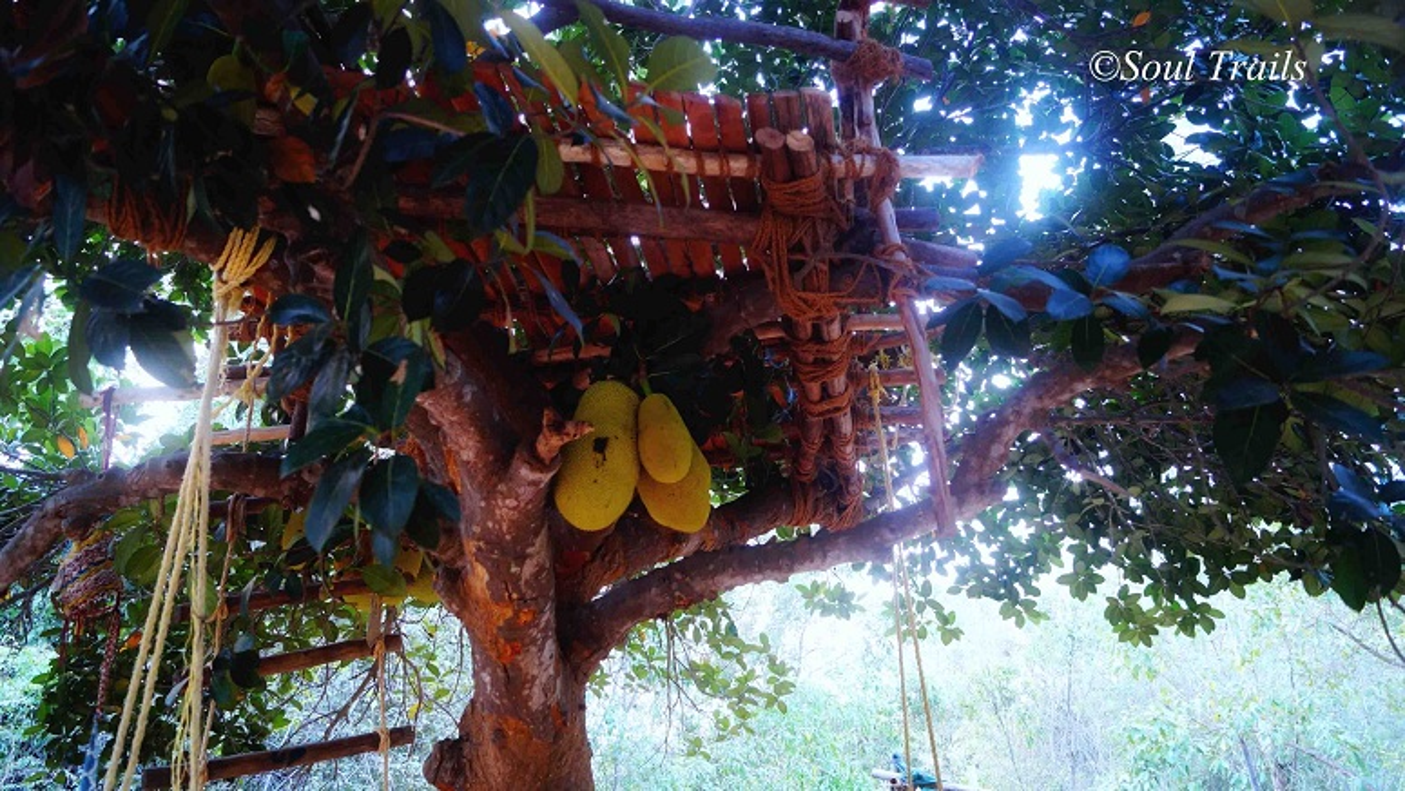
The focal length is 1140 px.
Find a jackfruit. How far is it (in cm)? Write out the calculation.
Position in the image: (600, 459)
Endpoints: (586, 528), (617, 381)
Apparent size = √((617 - 586)² + (528 - 381)²) = 150 px
Real size ≈ 39.4 cm
Distance = focal length × real size / apparent size = 1140 × 39.4 / 150 = 299.4 cm
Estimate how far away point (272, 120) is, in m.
2.252
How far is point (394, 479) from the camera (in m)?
1.910
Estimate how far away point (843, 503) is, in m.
4.279
